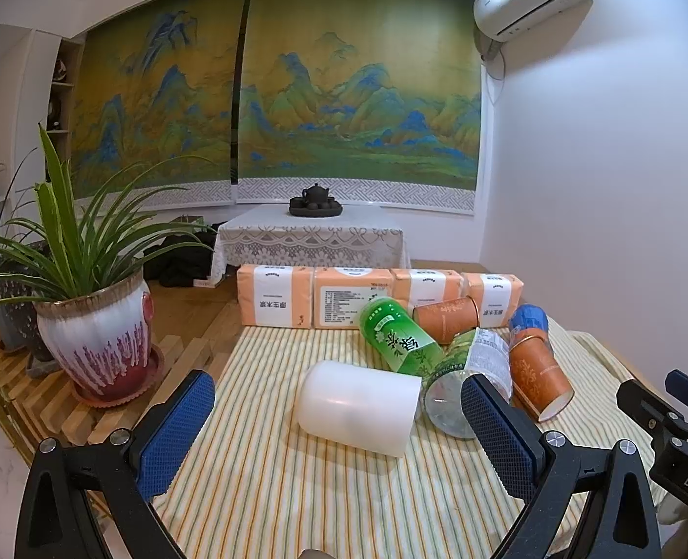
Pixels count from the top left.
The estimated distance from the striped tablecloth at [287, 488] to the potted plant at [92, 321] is 24.0 cm.
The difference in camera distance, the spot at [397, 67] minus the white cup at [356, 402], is 122.6 cm.
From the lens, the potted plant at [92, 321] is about 21.6 cm away.
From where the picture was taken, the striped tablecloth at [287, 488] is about 19.8 cm away.
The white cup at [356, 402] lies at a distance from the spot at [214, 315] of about 99.9 cm.
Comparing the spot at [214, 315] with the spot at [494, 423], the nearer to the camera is the spot at [494, 423].
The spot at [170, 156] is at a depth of 157.6 cm.
